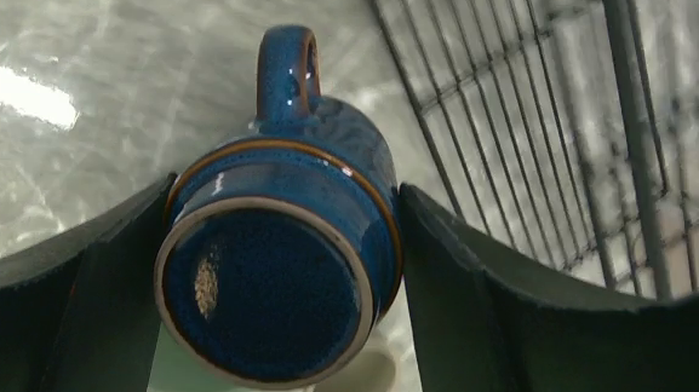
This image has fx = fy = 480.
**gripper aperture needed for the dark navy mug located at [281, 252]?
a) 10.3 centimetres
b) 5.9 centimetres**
b

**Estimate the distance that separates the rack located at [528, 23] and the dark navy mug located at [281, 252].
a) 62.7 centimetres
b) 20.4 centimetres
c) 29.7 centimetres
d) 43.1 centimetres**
c

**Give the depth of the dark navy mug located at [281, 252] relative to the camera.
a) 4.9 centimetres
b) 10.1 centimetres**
b

